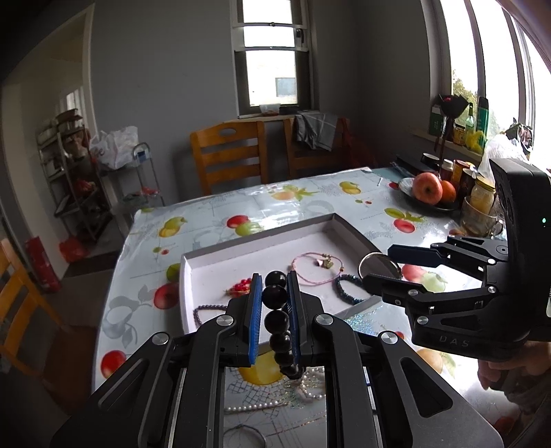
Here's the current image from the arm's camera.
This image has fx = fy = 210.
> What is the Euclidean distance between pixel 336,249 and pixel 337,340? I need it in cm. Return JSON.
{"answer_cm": 31.3}
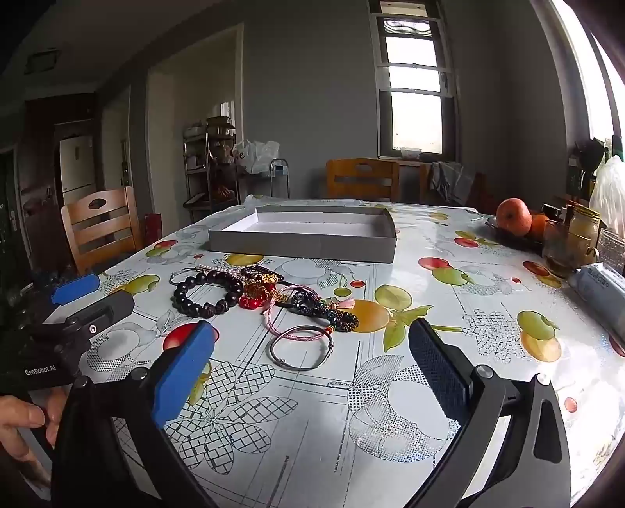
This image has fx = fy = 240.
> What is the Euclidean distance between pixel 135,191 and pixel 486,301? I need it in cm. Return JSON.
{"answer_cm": 288.3}
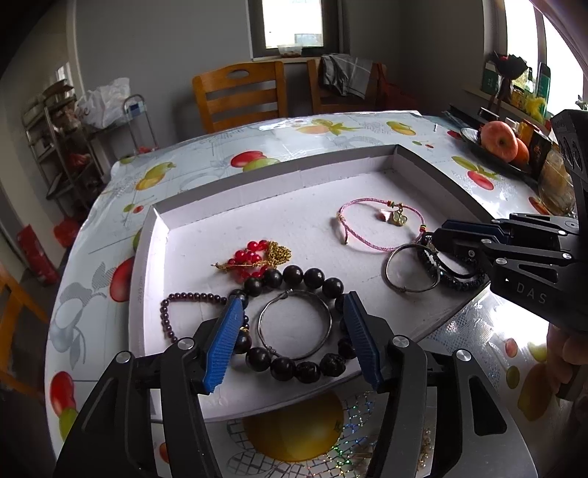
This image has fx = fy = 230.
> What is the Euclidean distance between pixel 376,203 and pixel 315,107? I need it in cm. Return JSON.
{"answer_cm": 95.8}
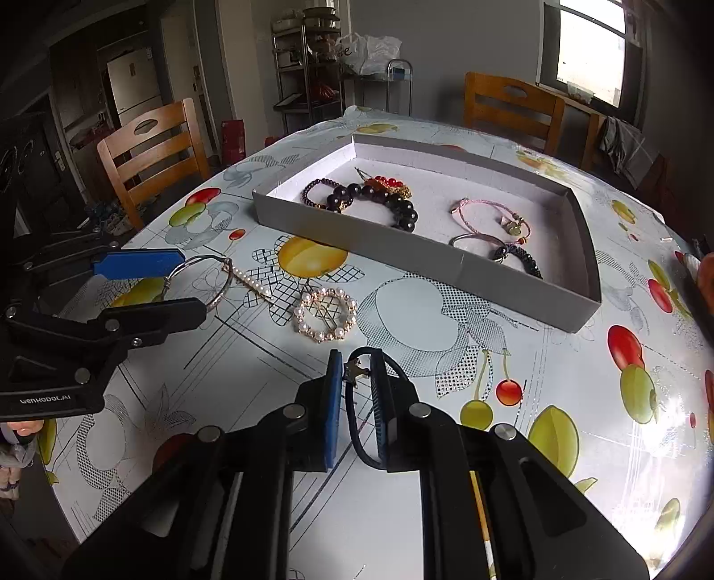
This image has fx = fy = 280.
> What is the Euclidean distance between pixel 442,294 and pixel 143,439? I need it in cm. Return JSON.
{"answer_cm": 22.4}
